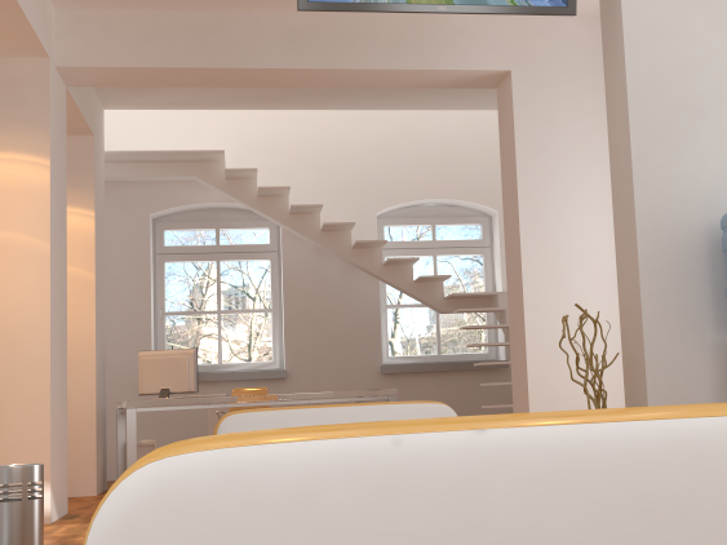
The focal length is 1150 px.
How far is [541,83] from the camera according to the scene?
8238 mm

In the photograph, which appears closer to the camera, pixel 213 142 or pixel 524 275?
pixel 524 275

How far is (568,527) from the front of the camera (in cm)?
88

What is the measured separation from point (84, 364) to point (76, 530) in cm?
297

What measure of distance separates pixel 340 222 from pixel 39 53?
385 centimetres

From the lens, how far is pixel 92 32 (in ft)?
26.1

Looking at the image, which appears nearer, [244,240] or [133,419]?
[133,419]

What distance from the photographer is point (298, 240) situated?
39.1 ft

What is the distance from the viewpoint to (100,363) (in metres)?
9.99

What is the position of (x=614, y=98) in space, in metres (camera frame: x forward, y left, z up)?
(5.92, -1.32, 0.92)

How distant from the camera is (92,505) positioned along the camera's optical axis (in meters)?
8.62

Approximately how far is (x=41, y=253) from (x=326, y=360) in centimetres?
468

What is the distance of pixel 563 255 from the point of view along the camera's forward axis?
8.11 m

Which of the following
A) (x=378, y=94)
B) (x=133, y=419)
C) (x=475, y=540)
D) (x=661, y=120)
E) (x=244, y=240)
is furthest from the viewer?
(x=244, y=240)

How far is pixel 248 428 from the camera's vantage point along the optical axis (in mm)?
4197

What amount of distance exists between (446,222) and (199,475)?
458 inches

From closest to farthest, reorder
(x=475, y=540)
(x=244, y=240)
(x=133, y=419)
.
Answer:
(x=475, y=540) → (x=133, y=419) → (x=244, y=240)

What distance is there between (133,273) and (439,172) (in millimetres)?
3299

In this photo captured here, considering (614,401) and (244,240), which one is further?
(244,240)

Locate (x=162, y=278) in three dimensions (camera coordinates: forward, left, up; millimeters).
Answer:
(12067, 2062, -57)

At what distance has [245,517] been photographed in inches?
34.1

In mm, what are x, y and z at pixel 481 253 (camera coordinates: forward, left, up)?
(12424, -1282, 204)

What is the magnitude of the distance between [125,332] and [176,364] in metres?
2.01
